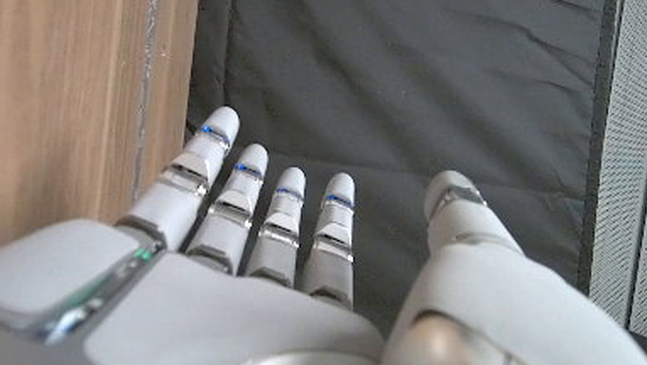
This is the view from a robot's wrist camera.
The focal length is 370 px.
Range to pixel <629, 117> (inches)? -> Maybe 47.4 in.
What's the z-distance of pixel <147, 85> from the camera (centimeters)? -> 31.8 cm.
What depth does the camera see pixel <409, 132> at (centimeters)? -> About 64.9 cm.
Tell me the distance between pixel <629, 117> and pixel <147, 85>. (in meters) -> roughly 1.397 m
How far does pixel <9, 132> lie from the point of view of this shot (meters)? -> Close to 0.138 m.
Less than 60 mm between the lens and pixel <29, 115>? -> no
